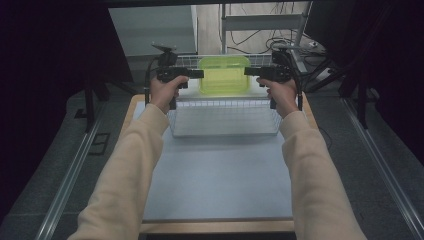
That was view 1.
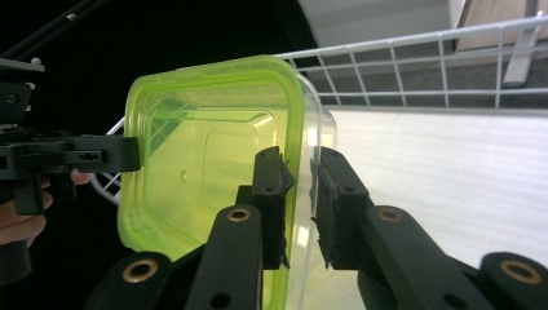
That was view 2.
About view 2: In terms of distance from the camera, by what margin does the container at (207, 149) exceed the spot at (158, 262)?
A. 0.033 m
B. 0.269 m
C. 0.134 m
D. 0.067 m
C
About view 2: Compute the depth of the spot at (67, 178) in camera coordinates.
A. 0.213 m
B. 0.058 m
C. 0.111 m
A
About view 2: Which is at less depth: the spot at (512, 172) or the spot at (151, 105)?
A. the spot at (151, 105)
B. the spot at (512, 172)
B
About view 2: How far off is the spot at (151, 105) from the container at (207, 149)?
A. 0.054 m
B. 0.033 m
A
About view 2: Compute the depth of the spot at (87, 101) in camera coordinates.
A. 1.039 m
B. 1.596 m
A
